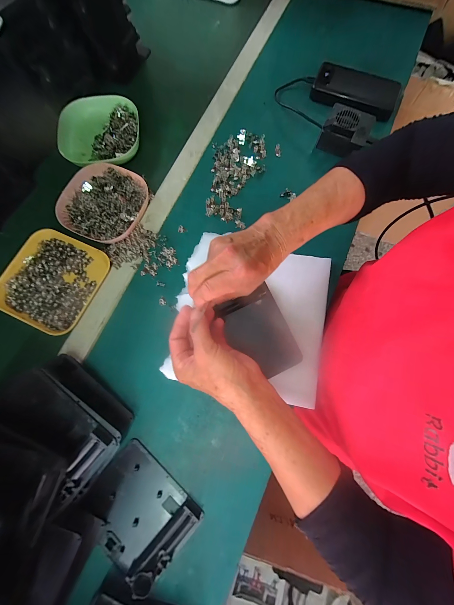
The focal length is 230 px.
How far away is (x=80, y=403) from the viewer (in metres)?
0.278

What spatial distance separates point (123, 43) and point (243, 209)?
43.3 centimetres

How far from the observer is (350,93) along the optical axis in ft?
1.434

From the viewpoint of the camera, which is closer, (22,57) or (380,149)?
(380,149)

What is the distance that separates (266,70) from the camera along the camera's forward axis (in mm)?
474

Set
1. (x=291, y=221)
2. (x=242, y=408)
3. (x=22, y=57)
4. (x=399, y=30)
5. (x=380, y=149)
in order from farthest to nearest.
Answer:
(x=399, y=30)
(x=22, y=57)
(x=380, y=149)
(x=291, y=221)
(x=242, y=408)

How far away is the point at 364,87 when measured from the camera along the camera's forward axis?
441mm

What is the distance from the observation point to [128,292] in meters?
0.368

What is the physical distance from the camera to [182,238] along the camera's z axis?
38.9cm

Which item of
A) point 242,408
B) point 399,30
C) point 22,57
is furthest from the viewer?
point 399,30

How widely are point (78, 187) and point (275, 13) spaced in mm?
607

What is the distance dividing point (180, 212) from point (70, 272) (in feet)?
0.673

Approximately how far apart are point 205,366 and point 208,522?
22.4 cm

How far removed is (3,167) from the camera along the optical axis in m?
0.386

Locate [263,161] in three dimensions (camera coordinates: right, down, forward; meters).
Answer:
(0.065, -0.255, 0.422)

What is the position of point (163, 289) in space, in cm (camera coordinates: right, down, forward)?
(-10.0, -2.1, 36.8)

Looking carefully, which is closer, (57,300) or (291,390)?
(291,390)

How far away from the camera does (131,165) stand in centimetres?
43.9

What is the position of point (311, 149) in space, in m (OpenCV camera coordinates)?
(0.153, -0.276, 0.423)

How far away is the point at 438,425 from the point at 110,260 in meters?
0.435

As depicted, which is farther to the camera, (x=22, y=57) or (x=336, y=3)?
(x=336, y=3)

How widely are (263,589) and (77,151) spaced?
120.9 centimetres

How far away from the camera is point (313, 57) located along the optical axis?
1.586ft
